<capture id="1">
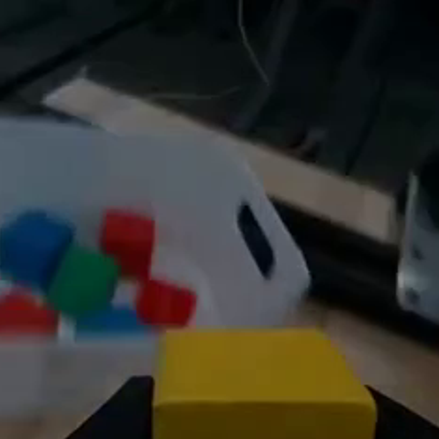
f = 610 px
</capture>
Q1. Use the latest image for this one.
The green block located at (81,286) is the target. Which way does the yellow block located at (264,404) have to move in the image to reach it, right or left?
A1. Left

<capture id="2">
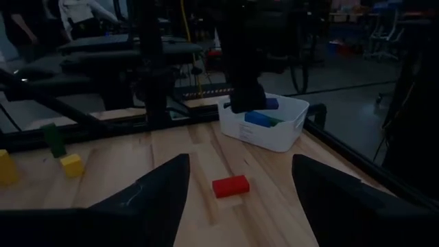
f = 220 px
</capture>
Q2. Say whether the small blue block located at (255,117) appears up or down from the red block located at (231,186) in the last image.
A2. Up

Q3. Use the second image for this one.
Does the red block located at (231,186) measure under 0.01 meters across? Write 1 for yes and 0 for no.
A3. 0

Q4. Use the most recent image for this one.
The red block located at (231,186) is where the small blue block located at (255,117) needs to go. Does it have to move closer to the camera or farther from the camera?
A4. Closer

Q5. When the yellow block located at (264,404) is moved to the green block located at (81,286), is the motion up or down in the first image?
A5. Up

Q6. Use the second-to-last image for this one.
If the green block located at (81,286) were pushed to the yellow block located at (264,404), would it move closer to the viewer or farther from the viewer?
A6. Closer

